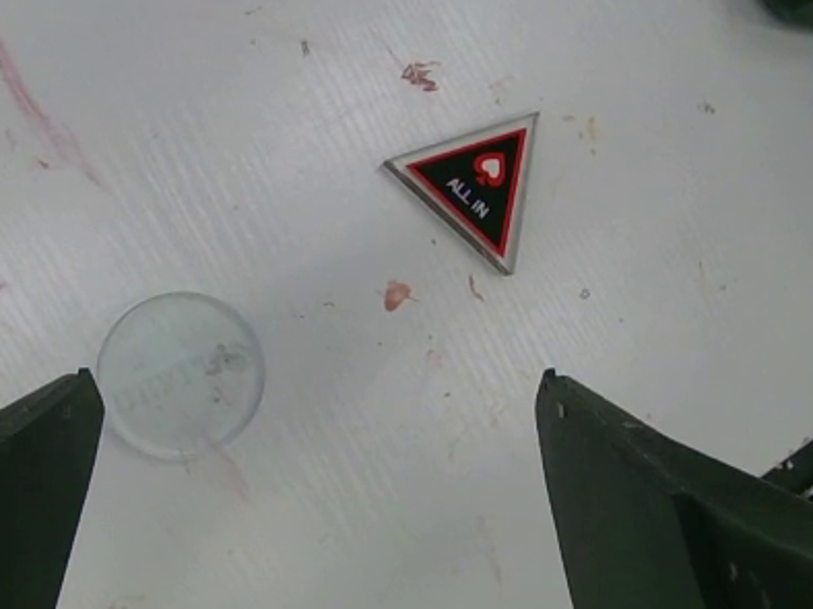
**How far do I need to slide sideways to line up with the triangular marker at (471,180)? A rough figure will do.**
0.06 m to the right

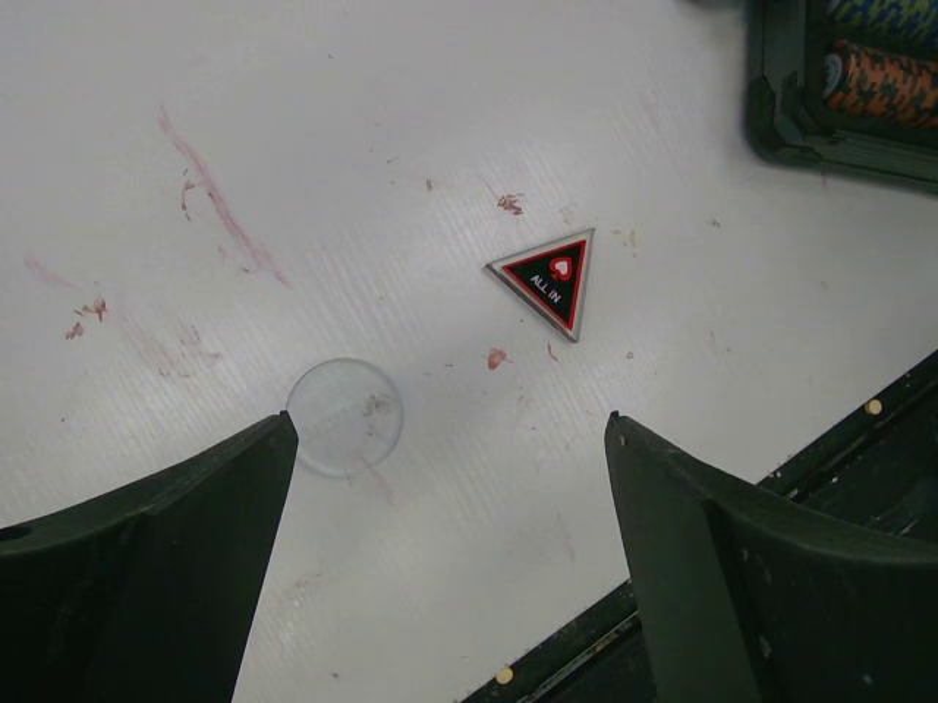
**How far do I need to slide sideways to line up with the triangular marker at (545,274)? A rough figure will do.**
0.05 m to the right

